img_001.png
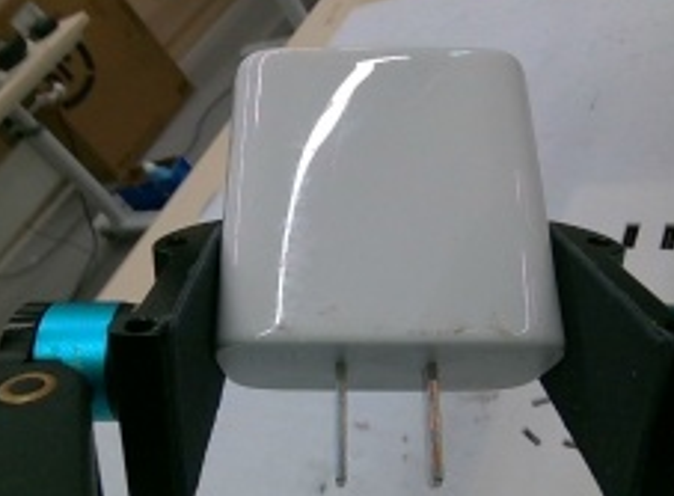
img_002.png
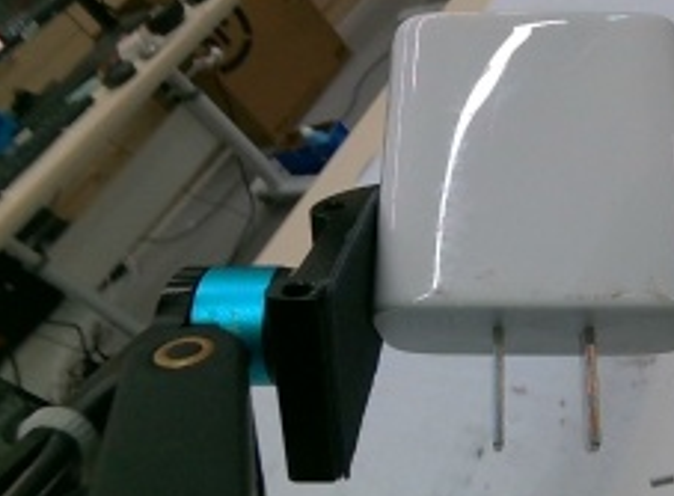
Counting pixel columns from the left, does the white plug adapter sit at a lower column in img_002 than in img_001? no
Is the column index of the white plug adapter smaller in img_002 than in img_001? no
